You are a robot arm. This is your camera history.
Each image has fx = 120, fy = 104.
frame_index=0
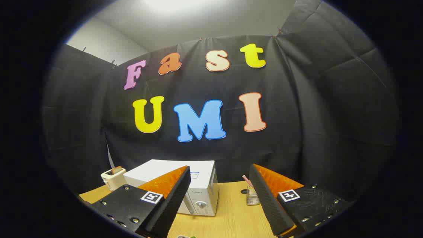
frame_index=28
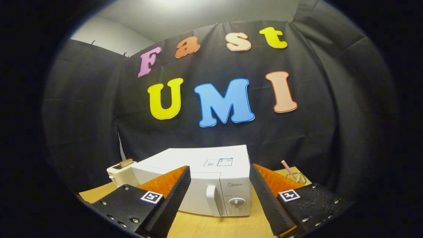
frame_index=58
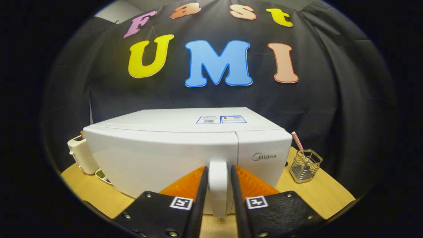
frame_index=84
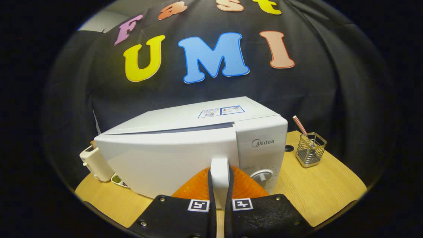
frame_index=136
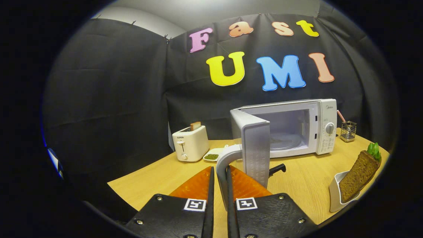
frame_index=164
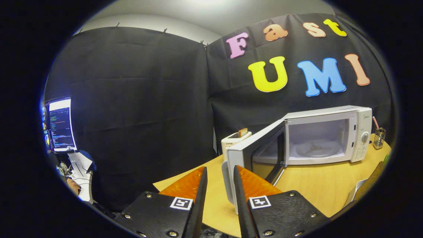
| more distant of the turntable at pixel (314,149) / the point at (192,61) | The point at (192,61) |
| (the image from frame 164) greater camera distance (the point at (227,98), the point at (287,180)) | The point at (227,98) |
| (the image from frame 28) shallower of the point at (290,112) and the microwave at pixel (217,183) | The microwave at pixel (217,183) |
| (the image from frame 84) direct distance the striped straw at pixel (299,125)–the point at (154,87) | 69.4cm |
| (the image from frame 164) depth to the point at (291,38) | 58.7cm |
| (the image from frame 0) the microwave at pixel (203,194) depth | 32.7cm |
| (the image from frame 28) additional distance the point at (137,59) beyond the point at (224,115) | 18.7cm |
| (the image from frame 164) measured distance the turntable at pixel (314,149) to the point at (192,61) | 122.3cm |
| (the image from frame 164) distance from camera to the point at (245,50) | 89.7cm |
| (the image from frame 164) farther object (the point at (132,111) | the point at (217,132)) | The point at (217,132) |
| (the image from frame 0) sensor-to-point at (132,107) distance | 87.1cm |
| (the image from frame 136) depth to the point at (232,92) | 86.3cm |
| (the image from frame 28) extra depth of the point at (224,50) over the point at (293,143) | 13.0cm |
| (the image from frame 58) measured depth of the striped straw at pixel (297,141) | 30.6cm |
